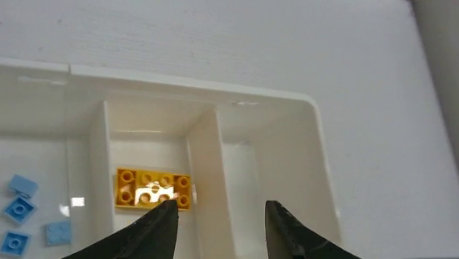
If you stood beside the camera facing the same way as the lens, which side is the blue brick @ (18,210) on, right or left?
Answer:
Left
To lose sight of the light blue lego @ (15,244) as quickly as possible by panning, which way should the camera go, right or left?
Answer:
Right
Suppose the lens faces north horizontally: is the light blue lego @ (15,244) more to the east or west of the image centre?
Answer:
West
